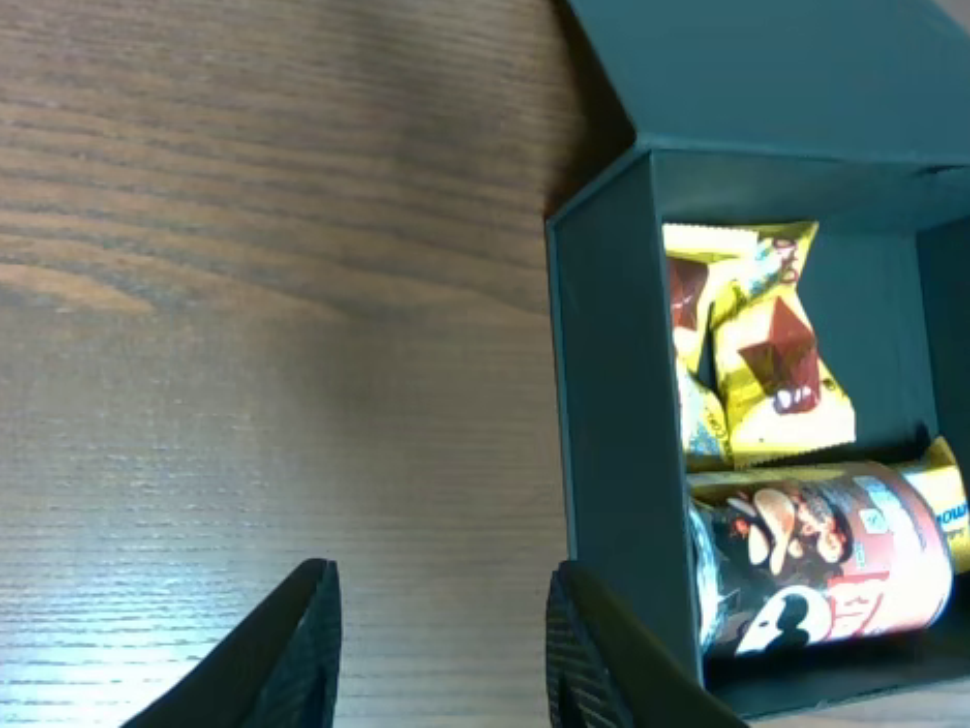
the box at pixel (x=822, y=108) distance (gripper tips) (centimeters) ... 24
forward gripper travel left to the snack can at pixel (x=822, y=551) (centimeters) ... 10
the snack can at pixel (x=822, y=551) L/R of the jaws ... right
tool tip to the yellow packet at pixel (x=791, y=416) (centimeters) ... 22
